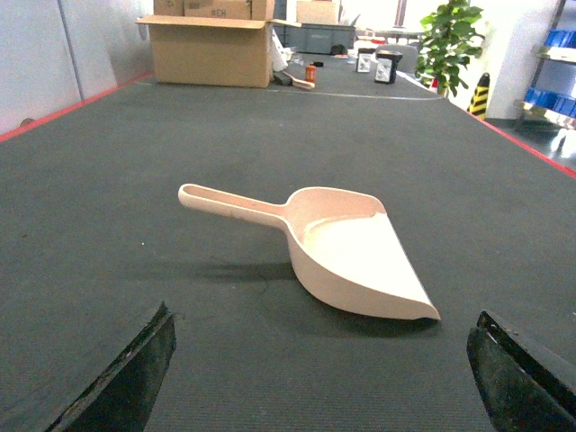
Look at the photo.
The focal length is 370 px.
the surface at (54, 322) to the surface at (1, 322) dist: 2 in.
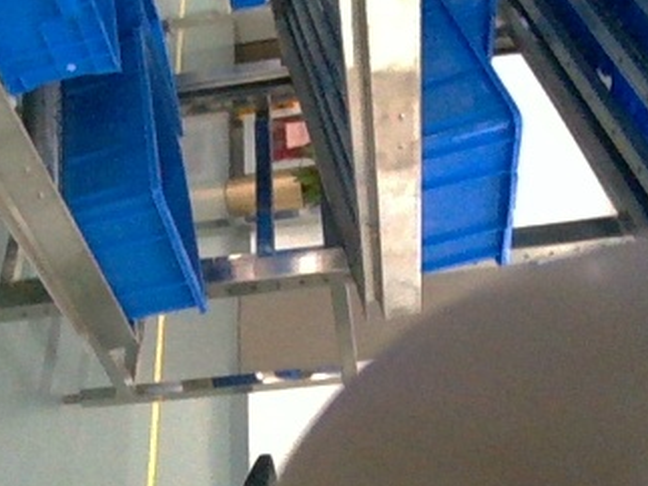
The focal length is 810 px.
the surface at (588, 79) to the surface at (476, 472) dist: 68 in.
